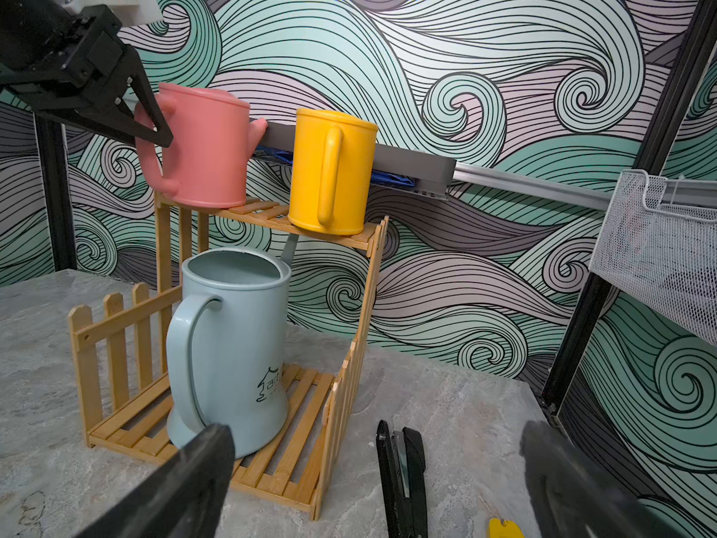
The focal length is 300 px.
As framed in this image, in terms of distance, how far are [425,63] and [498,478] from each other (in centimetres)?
64.5

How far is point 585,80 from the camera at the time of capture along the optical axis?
0.501 metres

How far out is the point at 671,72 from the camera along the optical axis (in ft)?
1.534

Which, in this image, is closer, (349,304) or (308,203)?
(308,203)

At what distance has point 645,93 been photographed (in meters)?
0.487

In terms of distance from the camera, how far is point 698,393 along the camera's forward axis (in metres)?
0.366

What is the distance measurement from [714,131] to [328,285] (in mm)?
688

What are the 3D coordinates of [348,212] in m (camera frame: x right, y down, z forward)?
(-0.010, -0.060, 0.344)

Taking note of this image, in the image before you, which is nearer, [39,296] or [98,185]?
[39,296]

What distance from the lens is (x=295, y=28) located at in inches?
22.74

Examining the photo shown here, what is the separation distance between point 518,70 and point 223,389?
0.651 metres

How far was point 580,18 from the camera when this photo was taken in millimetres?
482

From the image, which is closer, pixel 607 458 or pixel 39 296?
pixel 607 458

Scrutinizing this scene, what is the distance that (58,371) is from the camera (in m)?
0.458

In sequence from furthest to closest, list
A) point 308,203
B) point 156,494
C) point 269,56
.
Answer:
point 269,56 → point 308,203 → point 156,494

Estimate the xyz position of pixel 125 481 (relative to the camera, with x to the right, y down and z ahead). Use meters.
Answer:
(-0.254, 0.216, 0.342)

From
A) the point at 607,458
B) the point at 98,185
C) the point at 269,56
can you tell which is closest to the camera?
the point at 607,458

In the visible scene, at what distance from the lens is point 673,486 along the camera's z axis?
37.8cm

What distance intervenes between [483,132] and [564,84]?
14.7 cm

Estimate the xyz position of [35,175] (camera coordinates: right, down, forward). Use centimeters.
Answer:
(-72.8, -19.6, 71.2)

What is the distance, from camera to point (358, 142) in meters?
0.323

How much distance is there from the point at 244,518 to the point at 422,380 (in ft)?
1.183

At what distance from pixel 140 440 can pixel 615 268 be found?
664 millimetres
